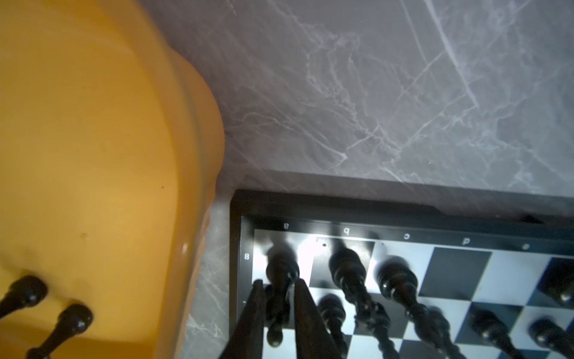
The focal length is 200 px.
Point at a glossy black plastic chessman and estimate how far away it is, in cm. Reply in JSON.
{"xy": [487, 325], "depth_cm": 11.6}
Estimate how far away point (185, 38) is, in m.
0.097
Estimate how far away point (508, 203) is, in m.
0.117
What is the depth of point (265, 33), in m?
0.096
